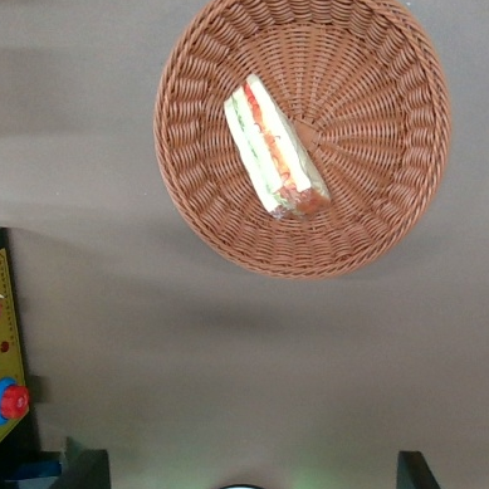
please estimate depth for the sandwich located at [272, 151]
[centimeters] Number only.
44.8
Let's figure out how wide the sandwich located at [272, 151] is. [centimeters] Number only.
5.5
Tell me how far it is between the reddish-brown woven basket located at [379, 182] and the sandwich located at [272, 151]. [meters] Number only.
0.146
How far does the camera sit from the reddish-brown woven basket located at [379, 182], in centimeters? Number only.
54.0
